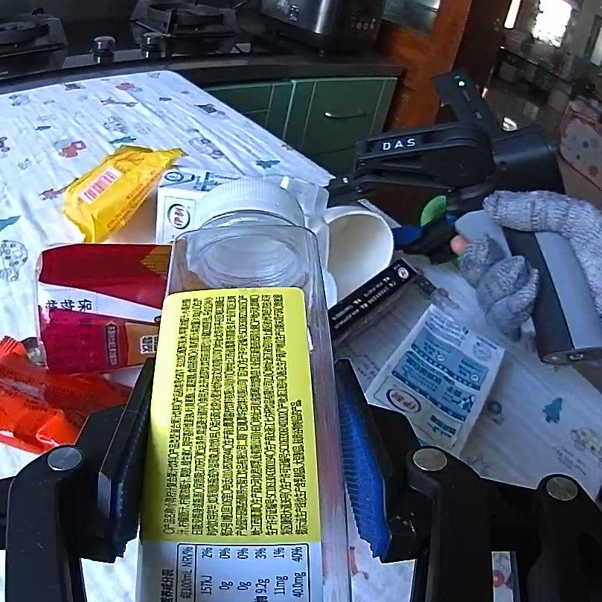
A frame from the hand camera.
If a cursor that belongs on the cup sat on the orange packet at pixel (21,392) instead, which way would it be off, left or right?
left

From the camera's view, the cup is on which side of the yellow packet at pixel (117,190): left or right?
right

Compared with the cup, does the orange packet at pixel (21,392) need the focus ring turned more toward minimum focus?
yes

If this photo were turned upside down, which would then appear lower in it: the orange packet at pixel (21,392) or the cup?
the cup

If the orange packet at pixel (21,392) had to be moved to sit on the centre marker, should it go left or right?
right

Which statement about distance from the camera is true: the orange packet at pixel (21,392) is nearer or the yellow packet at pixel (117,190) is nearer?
the orange packet is nearer

